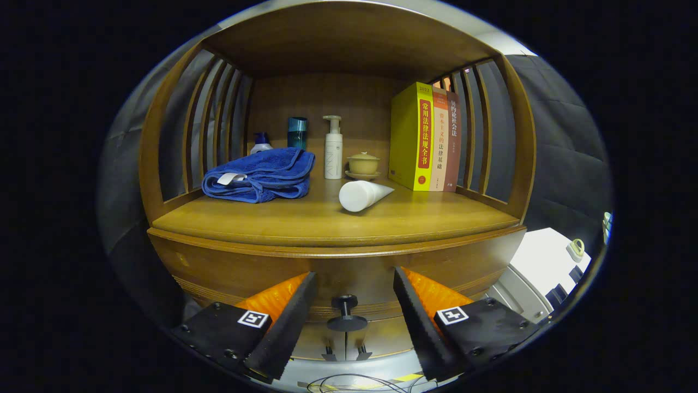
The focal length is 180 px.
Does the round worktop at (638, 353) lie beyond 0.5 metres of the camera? No round worktop in view, so I can't say.
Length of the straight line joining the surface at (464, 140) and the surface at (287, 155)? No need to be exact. Best guess: 0.40 metres.
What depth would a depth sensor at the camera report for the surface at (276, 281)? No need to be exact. 0.14 metres.
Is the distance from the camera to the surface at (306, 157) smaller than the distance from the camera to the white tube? nope
